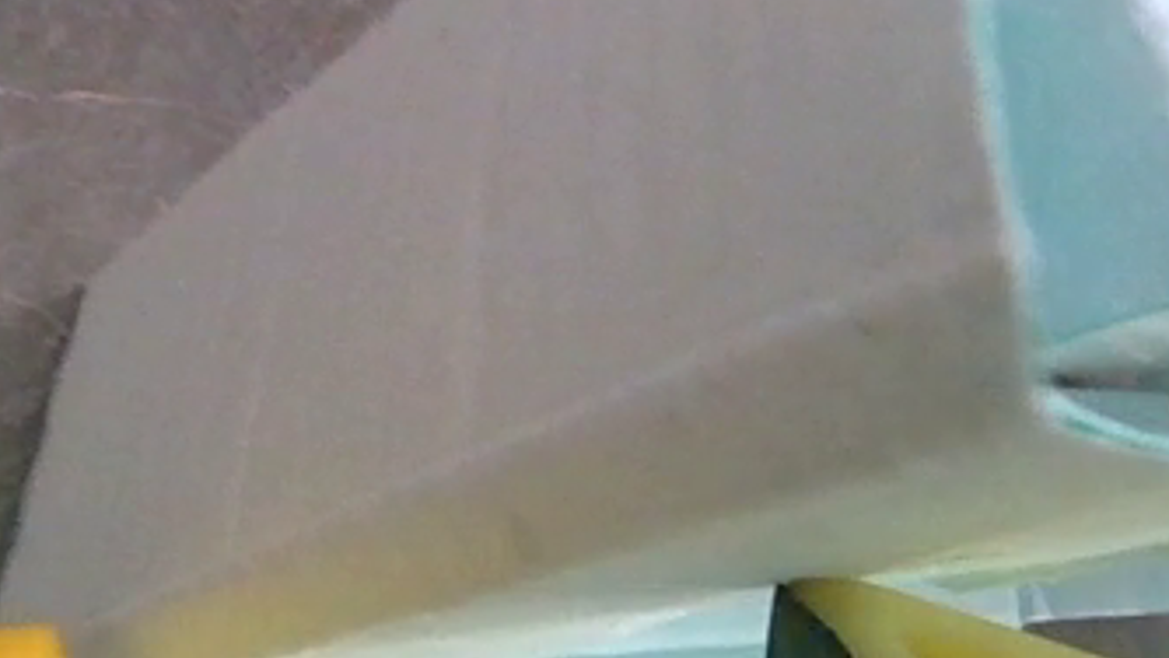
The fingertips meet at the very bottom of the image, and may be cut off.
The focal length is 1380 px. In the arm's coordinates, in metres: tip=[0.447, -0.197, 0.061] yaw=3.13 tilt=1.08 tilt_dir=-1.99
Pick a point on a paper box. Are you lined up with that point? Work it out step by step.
Paper box: pixel (593, 281)
Spot straight below the gripper: (417, 653)
Offset right in the picture ≈ -0.012 m, ignoring height (the point only appears right of the landing spot because of the viewpoint)
Offset up in the picture ≈ 0.014 m
Picture right, in the arm's axes = (cos(yaw), sin(yaw)) = (cos(3.13), sin(3.13)) = (-1.000, 0.012)
Picture up, in the arm's axes = (-sin(yaw), cos(yaw)) = (-0.012, -1.000)
Move = offset right × picture right + offset up × picture up = -0.012 × (-1.000, 0.012) + 0.014 × (-0.012, -1.000) = (0.012, -0.014) m
Target = tip + move = (0.447, -0.197) + (0.012, -0.014) = (0.459, -0.211) m
Distance to move = √(0.012² + (-0.014)²) = 0.018 m
Lined up (within 0.02 m)? 0.018 < 0.02, so yes
